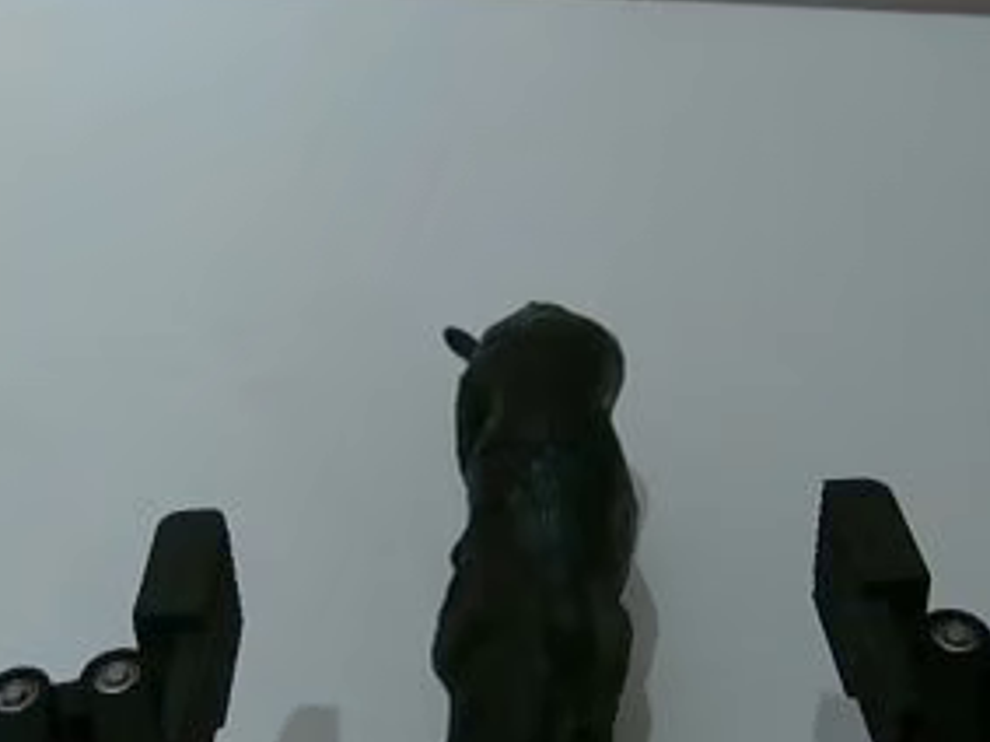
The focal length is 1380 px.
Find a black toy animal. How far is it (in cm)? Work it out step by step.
Pixel: (533, 631)
Opposite edges: (452, 565), (623, 580)
Apparent size = sqrt((623 - 452)**2 + (580 - 565)**2) = 172 px
Physical size ~ 2.3 cm
Distance from the camera = focal length * physical size / apparent size = 1380 * 2.3 / 172 = 18.5 cm
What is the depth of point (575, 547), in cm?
17.9
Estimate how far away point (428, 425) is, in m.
0.254
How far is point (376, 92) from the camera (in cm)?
32.3
